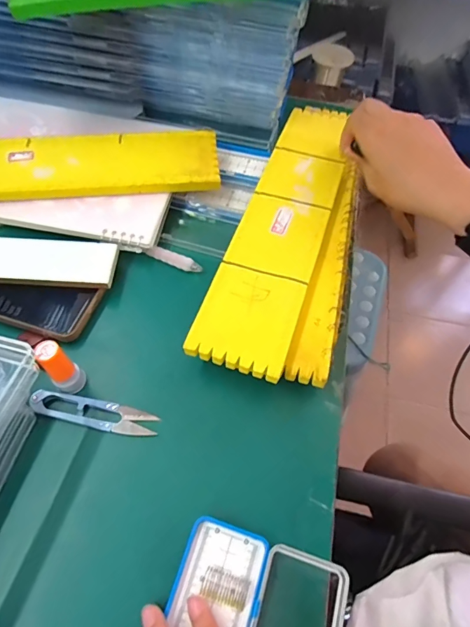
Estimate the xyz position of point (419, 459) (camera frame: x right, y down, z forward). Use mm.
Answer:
(474, 376, 1004)

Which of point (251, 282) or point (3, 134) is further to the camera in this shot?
point (3, 134)

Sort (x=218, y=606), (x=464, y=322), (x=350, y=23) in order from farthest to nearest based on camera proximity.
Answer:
(x=350, y=23)
(x=464, y=322)
(x=218, y=606)

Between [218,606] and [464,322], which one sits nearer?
[218,606]

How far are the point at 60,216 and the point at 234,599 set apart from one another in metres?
0.366

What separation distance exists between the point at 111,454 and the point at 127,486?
0.027 meters

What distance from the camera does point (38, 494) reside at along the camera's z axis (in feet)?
0.924

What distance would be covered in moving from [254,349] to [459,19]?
5.732ft

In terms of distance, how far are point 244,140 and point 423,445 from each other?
91.3 cm

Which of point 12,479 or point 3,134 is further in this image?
point 3,134

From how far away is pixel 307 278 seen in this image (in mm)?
350

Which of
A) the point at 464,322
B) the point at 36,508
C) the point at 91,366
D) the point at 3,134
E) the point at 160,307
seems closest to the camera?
the point at 36,508

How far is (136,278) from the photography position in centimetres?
39.0

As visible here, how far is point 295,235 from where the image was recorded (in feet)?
1.236

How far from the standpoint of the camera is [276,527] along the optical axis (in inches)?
11.25

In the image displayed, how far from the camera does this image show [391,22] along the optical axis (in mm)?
1568

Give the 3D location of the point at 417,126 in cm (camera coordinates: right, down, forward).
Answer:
(17.1, -17.6, 37.5)

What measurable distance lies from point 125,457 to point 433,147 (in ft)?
1.269

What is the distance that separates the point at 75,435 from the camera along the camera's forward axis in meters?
0.304

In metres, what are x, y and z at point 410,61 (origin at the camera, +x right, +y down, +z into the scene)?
(0.709, -1.016, 1.621)

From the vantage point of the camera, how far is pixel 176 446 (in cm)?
30.7

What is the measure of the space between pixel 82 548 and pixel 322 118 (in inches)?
19.54

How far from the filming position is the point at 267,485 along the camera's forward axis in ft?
0.987
